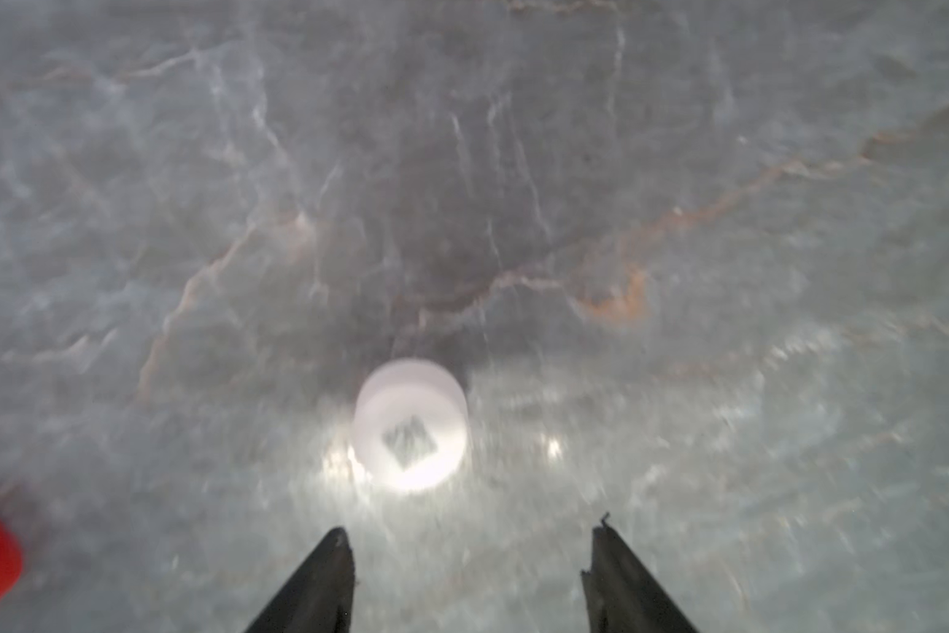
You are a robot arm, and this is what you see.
The arm's lateral step to align the jaws with the white cap at (411,425) is 0.014 metres to the left.
The white cap at (411,425) lies ahead of the gripper tips, along the gripper axis, by 0.015 metres.
For the arm to point straight at the white cap at (411,425), its up/down shift in the gripper's own frame is 0.023 metres up.
